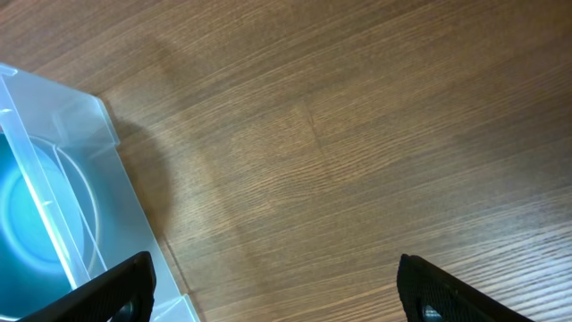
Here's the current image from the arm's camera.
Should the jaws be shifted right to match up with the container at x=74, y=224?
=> no
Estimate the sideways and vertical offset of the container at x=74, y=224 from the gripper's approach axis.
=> 17.4 centimeters left / 7.7 centimeters down
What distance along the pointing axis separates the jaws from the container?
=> 12.2 centimeters
